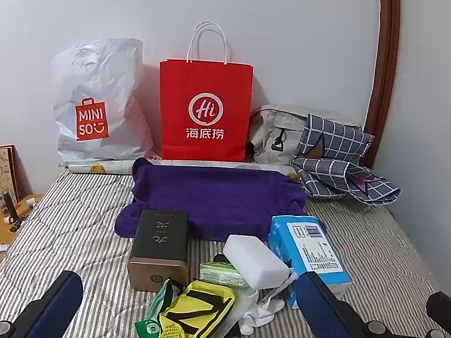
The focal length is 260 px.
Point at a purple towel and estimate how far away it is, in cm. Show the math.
Pixel: (223, 201)
Edge pixels: (134, 198), (301, 214)
Size in pixels = √((301 − 134)² + (214 − 198)²) = 168 px
True size ≈ 33.6 cm
Depth = focal length × true size / size in pixels = 260 × 33.6 / 168 = 52.0 cm
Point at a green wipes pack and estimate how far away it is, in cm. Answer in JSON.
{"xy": [147, 328], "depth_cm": 30.4}
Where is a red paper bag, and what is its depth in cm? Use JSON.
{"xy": [204, 98], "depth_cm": 58.8}
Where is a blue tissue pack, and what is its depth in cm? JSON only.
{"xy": [296, 238], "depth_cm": 37.6}
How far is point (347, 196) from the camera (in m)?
0.564
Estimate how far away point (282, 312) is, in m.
0.331
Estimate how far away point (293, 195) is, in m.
0.510
